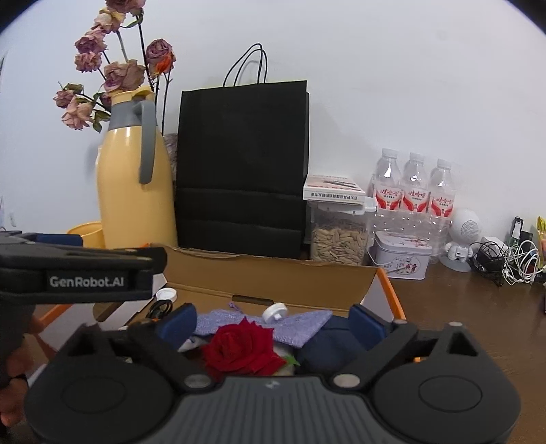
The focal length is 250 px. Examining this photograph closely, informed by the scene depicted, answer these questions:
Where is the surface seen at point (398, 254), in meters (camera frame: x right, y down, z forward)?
(0.217, 0.015, 0.402)

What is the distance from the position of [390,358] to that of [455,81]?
622 mm

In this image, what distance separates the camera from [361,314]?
0.391 ft

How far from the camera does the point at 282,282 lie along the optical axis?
327 millimetres

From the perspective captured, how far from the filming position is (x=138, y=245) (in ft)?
1.201

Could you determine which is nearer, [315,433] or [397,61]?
[315,433]

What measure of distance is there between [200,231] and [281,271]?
0.776 feet

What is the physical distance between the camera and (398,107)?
16.72 inches

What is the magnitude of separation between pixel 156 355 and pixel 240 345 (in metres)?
0.097

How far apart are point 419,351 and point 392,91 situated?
532 mm

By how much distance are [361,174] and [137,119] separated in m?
0.440

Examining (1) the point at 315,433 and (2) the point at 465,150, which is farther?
(2) the point at 465,150

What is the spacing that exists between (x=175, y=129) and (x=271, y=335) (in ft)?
1.797

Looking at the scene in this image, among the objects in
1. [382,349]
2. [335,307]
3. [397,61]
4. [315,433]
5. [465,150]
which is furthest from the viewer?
[465,150]

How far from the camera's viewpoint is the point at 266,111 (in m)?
0.388

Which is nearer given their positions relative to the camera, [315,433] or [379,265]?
[315,433]

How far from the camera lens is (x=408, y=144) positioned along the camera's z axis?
44.9cm

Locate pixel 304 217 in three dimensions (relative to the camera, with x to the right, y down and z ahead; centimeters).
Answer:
(5.5, -5.0, 44.5)

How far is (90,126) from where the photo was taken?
1.902 feet

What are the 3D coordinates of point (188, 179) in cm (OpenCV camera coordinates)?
(-16.5, -12.9, 46.3)

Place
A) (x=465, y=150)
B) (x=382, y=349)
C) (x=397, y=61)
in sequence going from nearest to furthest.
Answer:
1. (x=382, y=349)
2. (x=397, y=61)
3. (x=465, y=150)

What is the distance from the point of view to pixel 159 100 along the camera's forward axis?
0.496 meters

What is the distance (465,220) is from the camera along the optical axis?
41.8cm
